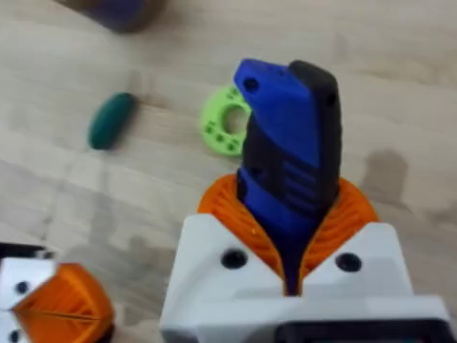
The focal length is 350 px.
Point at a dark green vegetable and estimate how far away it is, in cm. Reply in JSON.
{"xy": [112, 120], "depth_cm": 46.3}
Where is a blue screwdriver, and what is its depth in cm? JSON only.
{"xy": [291, 133], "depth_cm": 14.3}
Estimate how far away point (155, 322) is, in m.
0.43
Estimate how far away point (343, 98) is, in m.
0.41
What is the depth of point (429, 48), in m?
0.39
